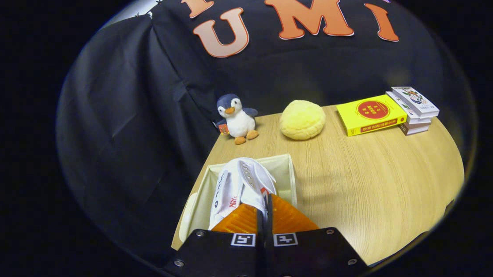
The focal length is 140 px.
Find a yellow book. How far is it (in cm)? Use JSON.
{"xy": [370, 113], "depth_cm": 43.7}
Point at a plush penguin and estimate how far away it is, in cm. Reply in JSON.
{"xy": [238, 119], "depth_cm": 56.8}
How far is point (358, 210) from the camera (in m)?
0.257
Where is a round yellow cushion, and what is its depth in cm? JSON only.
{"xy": [302, 120], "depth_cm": 45.8}
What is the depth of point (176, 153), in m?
0.807
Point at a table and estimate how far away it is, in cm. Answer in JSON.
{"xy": [374, 183], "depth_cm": 29.6}
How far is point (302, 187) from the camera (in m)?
0.379
